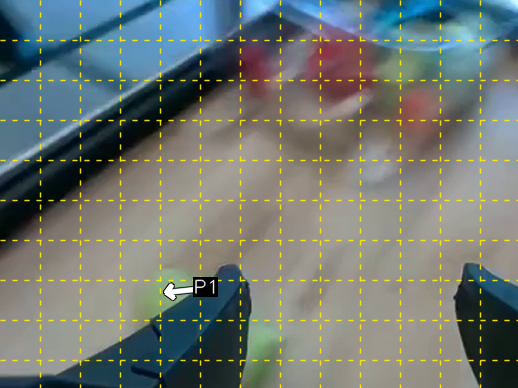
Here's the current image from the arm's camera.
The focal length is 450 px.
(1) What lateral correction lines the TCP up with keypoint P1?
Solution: left 76 mm
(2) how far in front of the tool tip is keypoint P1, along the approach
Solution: 80 mm
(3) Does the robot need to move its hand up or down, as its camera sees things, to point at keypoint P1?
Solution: down
